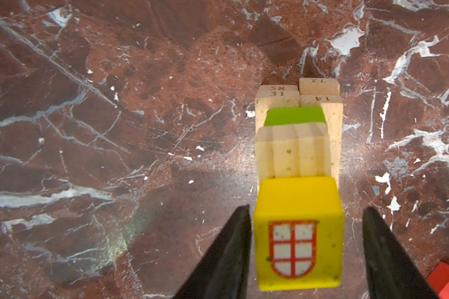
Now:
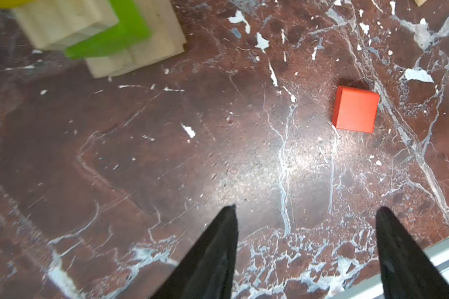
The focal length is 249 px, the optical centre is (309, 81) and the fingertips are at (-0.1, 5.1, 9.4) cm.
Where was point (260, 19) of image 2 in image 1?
[402, 186]
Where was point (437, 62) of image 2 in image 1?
out of view
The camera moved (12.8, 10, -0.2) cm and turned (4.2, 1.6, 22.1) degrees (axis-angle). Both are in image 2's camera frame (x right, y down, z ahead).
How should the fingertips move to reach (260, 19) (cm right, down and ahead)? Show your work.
In image 1: (402, 186)
Lens distortion: small
Without the rotation = (402, 186) rotated by (-4.2, -1.6, -22.1) degrees = (433, 164)
Parallax in x = 433 - 260 = 173 px
Pixels from centre = 433 - 309 = 124 px
Depth = (focal length * move right - pixels from centre * move ahead) / parallax = (249 * 12.8 - 124 * (-0.2)) / 173 = (3187.2 - (-24.8)) / 173 = 3212 / 173 = 18.6 cm
Right of the camera ~ -3.7 cm
Down from the camera ~ -4.3 cm
From the fingertips = (right, down, depth) - fingertips = (-3.7, -4.3, 18.6) - (-0.1, 5.1, 9.4) = (-3.6, -9.4, 9.2) cm
Between the fingers? no
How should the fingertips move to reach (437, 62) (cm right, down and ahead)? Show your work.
In image 1: out of view, so can't triangulate
Depth ~ 21.5 cm
Right of the camera = (x - centre x) * depth / focal length = (437 - 309) * 21.5 / 249 = 11.1 cm
Down from the camera = (y - centre y) * depth / focal length = (62 - 81) * 21.5 / 249 = -1.6 cm
From the fingertips = (right, down, depth) - fingertips = (11.1, -1.6, 21.5) - (-0.1, 5.1, 9.4) = (11.2, -6.7, 12.1) cm
Between the fingers? no
